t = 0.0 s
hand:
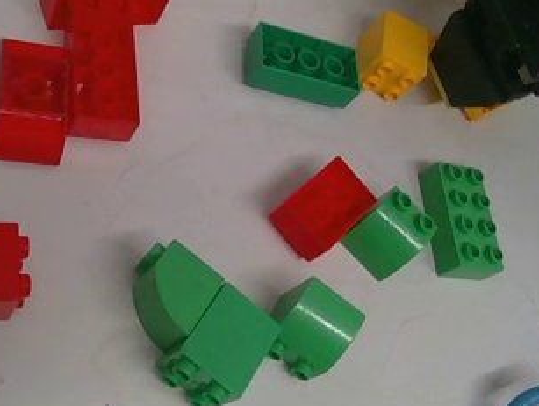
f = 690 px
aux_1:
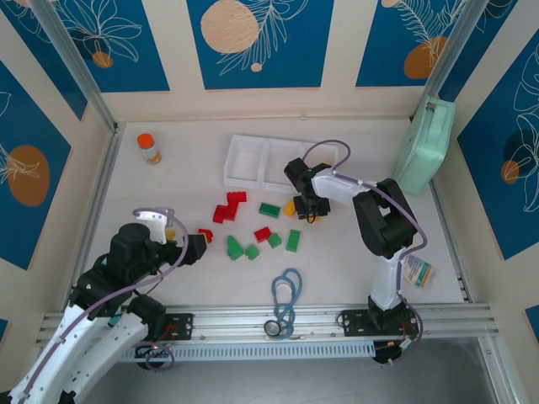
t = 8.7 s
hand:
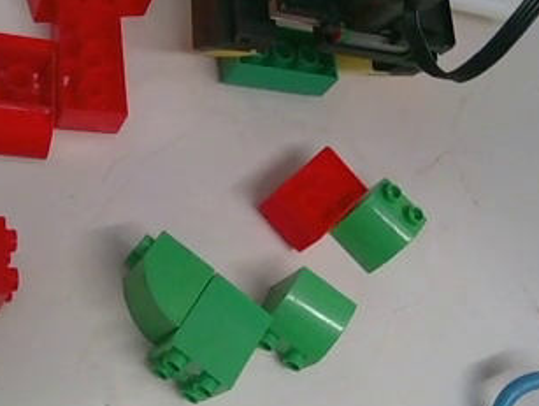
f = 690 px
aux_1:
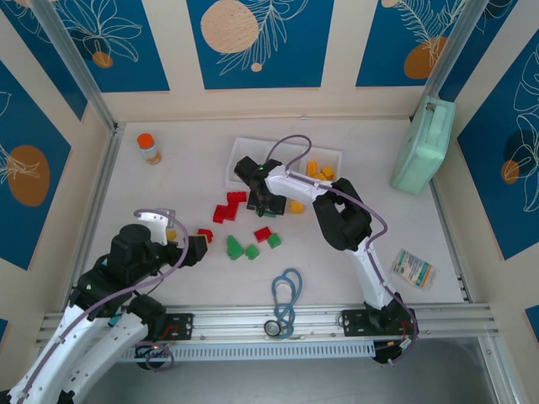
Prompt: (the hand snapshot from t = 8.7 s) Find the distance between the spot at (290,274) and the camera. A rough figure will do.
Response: Its depth is about 33cm.

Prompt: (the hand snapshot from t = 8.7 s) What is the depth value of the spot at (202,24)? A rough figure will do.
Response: It's roughly 34cm from the lens.

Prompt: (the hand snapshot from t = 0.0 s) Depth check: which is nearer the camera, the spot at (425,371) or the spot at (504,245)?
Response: That's the spot at (425,371).

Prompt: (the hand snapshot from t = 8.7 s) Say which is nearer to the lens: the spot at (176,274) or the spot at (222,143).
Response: The spot at (176,274) is in front.

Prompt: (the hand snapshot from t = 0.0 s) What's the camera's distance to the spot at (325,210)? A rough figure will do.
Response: Somewhere near 35cm.

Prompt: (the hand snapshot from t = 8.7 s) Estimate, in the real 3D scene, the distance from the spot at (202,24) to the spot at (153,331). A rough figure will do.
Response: Straight line: 15cm.

